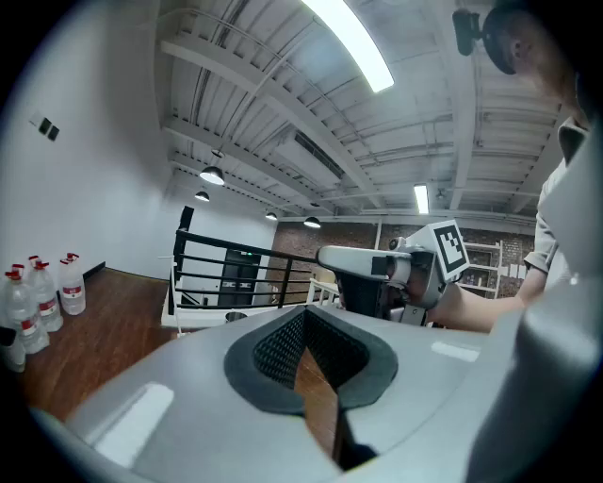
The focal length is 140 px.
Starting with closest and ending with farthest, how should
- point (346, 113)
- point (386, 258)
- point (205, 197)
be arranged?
point (386, 258) < point (346, 113) < point (205, 197)

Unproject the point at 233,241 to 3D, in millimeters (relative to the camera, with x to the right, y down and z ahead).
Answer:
(-3373, 227, 6555)

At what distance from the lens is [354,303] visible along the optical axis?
0.526 ft

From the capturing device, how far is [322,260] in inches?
6.06

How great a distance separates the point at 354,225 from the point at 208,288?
6.97m

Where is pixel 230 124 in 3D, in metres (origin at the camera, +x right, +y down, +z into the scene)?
(-1.382, -2.142, 2.154)

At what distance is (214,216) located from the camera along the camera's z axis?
5.81 meters

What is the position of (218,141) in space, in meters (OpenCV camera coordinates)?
(-1.835, -2.060, 2.508)

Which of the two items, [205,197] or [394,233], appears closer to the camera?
[394,233]

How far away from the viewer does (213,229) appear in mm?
5853

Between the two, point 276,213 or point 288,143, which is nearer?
point 288,143

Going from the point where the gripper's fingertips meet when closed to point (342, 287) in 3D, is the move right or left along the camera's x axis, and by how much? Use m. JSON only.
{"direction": "right", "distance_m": 0.041}

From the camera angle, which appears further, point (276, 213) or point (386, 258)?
point (276, 213)

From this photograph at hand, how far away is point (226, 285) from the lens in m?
6.62

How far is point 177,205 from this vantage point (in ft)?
15.42

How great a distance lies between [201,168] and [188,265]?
4.10 m

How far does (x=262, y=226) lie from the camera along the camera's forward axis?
751.7cm

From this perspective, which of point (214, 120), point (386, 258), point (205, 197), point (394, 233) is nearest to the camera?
point (386, 258)

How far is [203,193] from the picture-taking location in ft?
14.12

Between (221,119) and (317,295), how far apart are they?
5860 mm

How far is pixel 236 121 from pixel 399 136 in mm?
2786

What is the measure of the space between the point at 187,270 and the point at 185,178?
3916 millimetres

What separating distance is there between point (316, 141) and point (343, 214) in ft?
12.21

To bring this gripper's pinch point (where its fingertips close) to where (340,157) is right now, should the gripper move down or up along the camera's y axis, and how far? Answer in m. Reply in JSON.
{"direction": "up", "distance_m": 1.401}

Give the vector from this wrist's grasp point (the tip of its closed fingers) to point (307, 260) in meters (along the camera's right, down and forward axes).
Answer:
(0.077, 0.344, 2.177)

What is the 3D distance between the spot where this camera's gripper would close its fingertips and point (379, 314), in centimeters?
10.2

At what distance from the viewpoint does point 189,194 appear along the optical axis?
4.99 meters
